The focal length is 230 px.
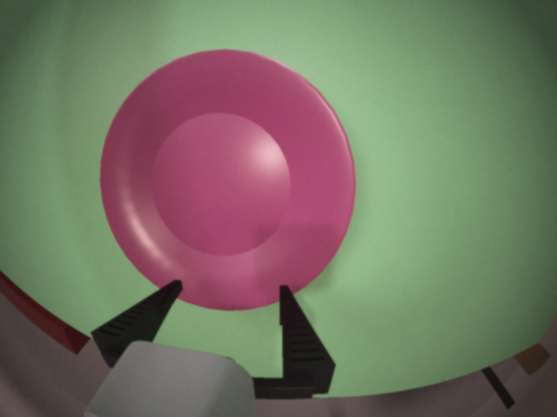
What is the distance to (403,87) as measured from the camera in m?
0.137

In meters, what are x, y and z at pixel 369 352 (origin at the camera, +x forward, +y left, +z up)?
(0.205, -0.100, -0.159)

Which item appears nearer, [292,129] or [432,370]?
[292,129]

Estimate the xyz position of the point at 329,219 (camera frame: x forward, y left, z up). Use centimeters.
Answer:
(14.7, -3.3, -0.7)

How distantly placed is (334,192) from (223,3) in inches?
6.54

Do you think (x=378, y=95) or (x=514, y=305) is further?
(x=514, y=305)

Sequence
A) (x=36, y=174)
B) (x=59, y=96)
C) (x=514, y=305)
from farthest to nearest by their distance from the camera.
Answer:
(x=514, y=305), (x=36, y=174), (x=59, y=96)

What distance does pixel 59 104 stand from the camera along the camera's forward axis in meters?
0.138

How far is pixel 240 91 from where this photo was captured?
13.2 cm

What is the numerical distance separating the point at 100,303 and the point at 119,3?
320 millimetres

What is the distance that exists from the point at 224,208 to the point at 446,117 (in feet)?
0.626

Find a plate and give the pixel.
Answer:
(228, 179)

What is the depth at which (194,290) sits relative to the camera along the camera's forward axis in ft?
0.538

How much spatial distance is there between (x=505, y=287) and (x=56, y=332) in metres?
1.430

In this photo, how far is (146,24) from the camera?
0.124 metres

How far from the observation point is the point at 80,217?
0.169 metres

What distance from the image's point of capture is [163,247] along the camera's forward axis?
163 mm

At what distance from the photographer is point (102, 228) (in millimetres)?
171
